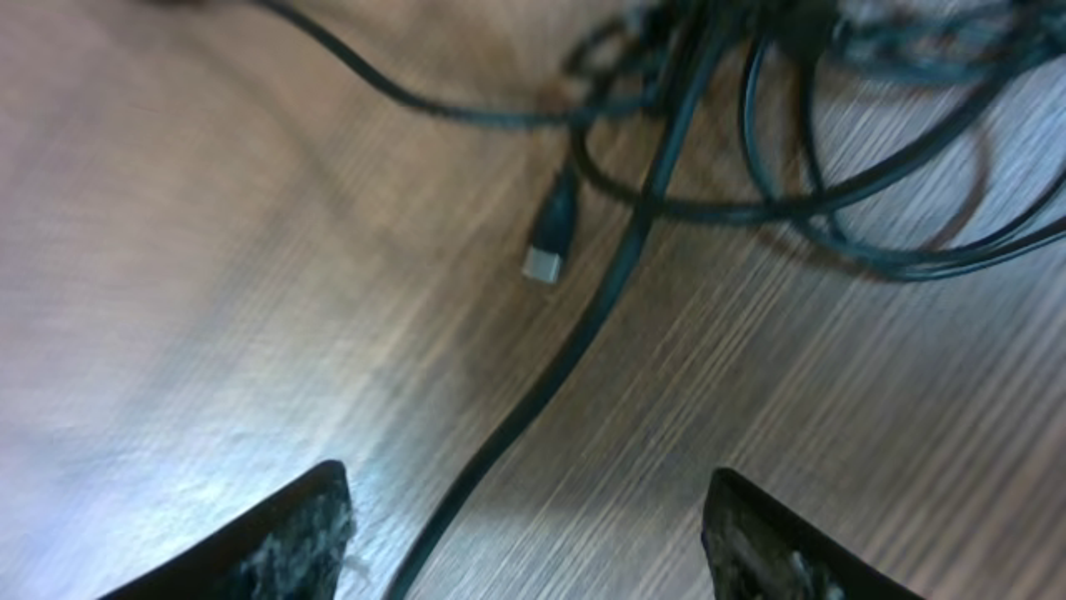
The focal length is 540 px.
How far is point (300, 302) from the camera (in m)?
0.141
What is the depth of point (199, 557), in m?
0.060
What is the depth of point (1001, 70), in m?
0.150
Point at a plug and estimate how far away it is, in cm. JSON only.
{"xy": [553, 230], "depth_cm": 14.3}
